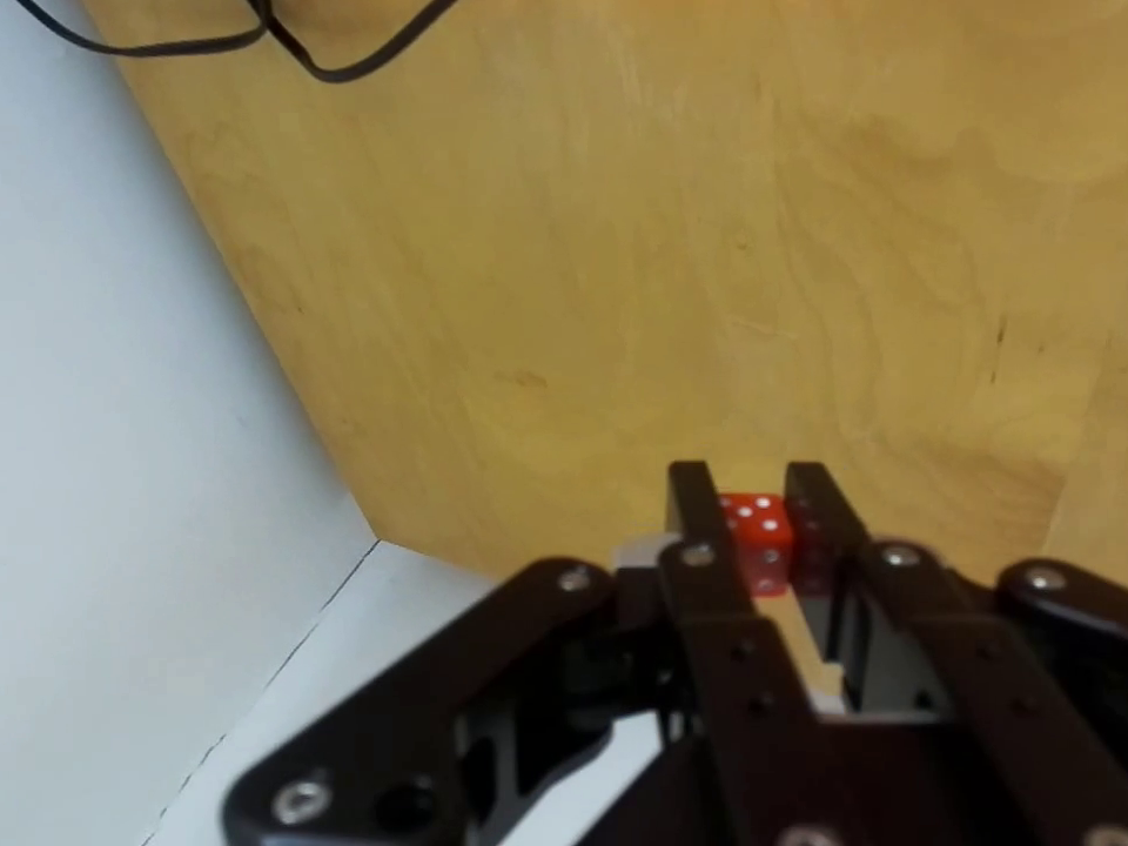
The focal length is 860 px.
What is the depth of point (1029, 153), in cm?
22.3
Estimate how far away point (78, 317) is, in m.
0.429
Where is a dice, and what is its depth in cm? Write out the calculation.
Pixel: (764, 539)
Endpoints: (750, 494), (783, 593)
Apparent size = sqrt((783 - 750)^2 + (593 - 494)^2) = 104 px
Physical size ≈ 1.9 cm
Distance = focal length * physical size / apparent size = 860 * 1.9 / 104 = 15.7 cm
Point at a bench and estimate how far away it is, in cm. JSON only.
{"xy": [650, 295], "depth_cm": 31.9}
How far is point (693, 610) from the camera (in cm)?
10.8
